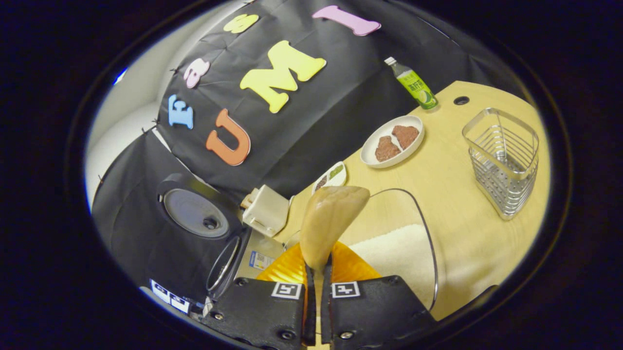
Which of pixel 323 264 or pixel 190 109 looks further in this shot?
pixel 190 109

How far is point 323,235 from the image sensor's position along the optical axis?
0.086 meters

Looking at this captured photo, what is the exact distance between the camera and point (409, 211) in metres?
0.213

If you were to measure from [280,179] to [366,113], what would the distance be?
0.535 m

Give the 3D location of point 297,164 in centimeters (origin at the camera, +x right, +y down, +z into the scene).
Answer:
(-6.5, -7.2, 72.3)

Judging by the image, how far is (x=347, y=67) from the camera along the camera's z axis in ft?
1.457

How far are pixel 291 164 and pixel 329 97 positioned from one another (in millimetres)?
379

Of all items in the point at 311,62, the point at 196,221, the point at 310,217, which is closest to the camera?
the point at 310,217

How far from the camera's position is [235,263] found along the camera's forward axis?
19.3cm

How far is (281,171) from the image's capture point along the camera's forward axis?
30.10 inches

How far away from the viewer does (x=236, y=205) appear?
31.4cm

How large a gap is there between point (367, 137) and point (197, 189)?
60.3 centimetres

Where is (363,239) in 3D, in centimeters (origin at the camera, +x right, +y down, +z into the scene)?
(9.0, 12.1, 24.3)

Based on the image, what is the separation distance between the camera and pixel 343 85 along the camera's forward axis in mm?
496

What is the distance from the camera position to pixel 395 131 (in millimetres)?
398

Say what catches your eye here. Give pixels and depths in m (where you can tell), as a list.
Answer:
- rice cooker (204, 228): 0.333 m
- table (453, 161)
- wooden spoon (329, 223): 0.083 m

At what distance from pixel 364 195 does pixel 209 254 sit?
1.037 m

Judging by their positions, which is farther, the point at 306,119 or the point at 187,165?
the point at 187,165
